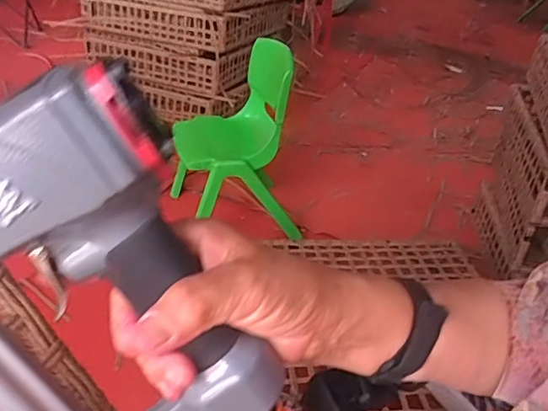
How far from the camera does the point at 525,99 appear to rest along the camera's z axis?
1.81 meters

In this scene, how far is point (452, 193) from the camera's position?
199.2cm

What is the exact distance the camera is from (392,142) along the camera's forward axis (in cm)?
247.0

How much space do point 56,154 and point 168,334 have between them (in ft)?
0.30

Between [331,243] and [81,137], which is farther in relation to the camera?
[331,243]

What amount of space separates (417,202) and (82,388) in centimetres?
192.6

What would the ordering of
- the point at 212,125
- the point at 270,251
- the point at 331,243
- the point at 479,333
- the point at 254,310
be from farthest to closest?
1. the point at 212,125
2. the point at 331,243
3. the point at 479,333
4. the point at 270,251
5. the point at 254,310

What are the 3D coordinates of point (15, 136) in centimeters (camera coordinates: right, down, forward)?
(-9.8, -2.6, 20.4)

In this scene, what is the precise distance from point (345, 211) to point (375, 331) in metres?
1.76

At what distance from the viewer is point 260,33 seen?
274.2 centimetres

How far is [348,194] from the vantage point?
82.05 inches

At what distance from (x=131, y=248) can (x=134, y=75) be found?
7.496 feet

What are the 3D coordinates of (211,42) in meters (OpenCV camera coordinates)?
(-0.264, -0.686, 2.255)

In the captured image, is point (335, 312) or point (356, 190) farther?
point (356, 190)

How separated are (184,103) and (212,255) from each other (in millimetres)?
2168

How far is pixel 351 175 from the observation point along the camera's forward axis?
2.12 metres

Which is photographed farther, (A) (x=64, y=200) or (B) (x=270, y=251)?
(B) (x=270, y=251)

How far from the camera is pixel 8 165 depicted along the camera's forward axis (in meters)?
0.21

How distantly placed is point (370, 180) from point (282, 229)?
608 mm

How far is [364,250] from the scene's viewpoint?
1417 mm

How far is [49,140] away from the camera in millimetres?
207

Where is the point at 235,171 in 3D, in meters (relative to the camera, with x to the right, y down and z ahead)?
(-0.109, -0.097, 1.521)

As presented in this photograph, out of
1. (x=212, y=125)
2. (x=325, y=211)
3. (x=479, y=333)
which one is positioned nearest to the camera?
(x=479, y=333)
